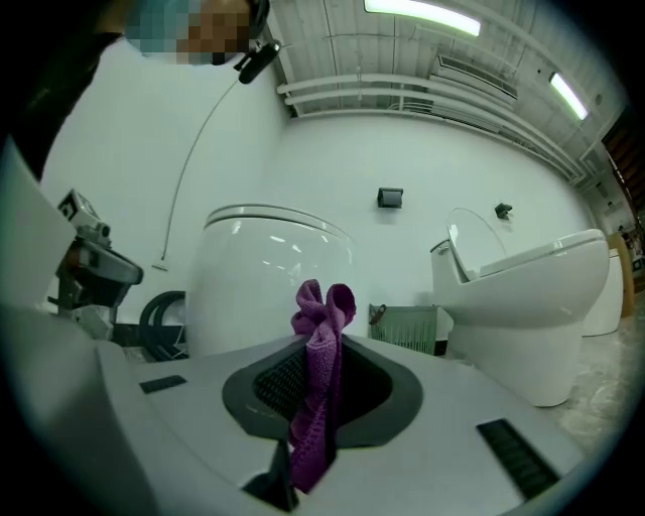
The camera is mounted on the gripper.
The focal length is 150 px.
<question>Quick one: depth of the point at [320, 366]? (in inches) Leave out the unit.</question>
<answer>3.0</answer>
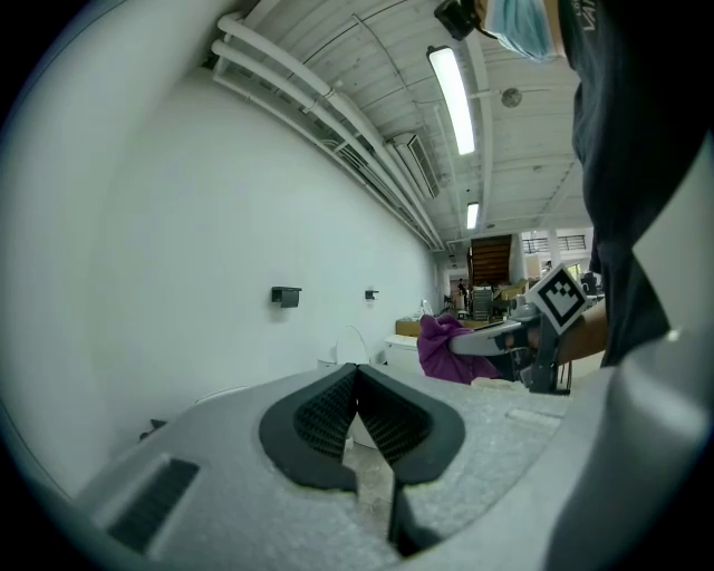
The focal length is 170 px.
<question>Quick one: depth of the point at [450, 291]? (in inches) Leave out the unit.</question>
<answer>214.3</answer>
